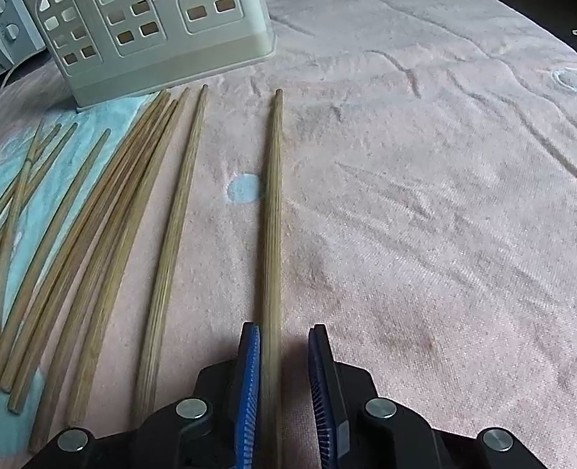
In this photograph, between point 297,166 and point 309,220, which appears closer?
point 309,220

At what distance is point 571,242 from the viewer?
129 millimetres

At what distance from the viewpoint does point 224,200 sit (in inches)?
7.34

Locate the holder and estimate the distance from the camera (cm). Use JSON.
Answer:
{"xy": [155, 19], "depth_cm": 25.1}

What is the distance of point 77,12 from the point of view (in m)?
0.239

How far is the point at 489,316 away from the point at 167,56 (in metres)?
0.284

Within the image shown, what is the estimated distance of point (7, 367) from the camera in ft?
0.470

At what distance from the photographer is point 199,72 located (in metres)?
0.288

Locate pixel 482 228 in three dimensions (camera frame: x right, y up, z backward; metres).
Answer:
(0.080, 0.003, -0.145)

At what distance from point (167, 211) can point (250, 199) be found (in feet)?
0.147

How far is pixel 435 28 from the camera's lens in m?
0.276

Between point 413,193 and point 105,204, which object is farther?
point 105,204

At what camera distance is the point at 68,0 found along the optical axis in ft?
0.752

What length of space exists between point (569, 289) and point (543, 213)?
39 millimetres

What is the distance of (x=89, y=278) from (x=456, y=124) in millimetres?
204

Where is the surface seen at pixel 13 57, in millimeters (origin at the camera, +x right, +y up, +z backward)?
(-635, 415, -664)

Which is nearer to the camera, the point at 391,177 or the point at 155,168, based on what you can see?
the point at 391,177

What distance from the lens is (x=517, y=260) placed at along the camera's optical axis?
0.131m
